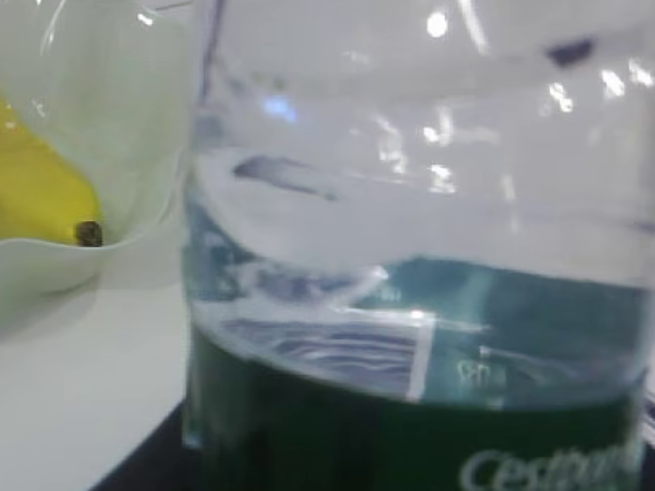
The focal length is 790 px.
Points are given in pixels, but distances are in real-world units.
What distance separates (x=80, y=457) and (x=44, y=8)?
9.19 inches

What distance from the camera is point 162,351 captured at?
11.54 inches

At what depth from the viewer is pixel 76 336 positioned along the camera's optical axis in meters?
0.297

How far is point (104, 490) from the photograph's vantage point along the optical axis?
3.48 inches

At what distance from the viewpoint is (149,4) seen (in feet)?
1.684

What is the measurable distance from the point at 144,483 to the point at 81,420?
7.59 inches

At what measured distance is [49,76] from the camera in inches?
15.49

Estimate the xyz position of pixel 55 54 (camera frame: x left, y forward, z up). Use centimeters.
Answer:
(13.1, 39.3, 9.3)

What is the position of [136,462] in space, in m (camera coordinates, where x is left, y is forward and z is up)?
(0.022, 0.093, -0.025)

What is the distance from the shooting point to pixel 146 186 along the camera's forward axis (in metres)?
0.345

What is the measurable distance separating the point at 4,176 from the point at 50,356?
0.226ft

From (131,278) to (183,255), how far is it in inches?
0.85

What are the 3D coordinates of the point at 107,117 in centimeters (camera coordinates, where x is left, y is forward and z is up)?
(10.4, 38.5, 6.1)

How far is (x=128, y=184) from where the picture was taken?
35.5 centimetres

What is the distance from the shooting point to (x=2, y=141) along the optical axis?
325mm

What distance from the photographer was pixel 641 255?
0.339 metres
